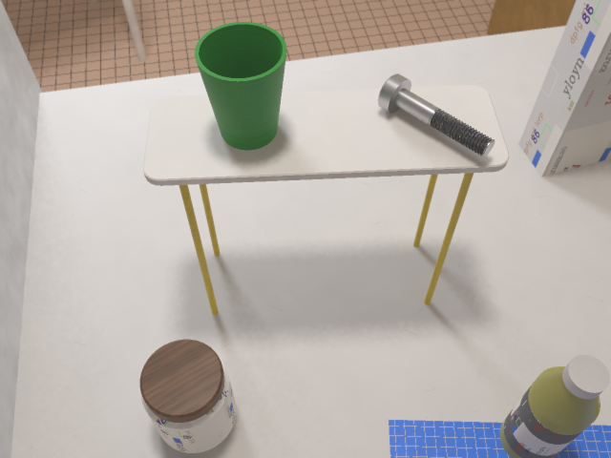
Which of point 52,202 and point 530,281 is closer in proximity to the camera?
point 530,281

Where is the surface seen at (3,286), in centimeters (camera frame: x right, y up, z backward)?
(-30.6, -5.8, -62.8)

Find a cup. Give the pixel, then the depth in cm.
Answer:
[248,97], 43.8 cm

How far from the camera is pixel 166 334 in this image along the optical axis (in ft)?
2.149

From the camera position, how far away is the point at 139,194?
2.511 feet

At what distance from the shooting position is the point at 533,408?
507 millimetres

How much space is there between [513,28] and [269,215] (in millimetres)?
1429

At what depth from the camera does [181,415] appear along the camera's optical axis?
50.8 centimetres

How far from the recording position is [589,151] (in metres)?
0.767

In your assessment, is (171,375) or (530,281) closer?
(171,375)

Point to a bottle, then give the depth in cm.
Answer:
(555, 408), 48.4 cm

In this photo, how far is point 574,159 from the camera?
772 millimetres

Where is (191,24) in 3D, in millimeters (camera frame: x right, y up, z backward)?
(-382, 686, -2081)

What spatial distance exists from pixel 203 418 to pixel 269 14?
182.0 centimetres

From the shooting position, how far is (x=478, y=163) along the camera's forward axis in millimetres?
484

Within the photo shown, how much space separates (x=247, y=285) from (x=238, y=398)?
129mm

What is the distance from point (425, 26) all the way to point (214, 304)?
1688mm

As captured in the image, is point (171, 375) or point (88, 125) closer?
point (171, 375)

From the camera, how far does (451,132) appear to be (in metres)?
0.480
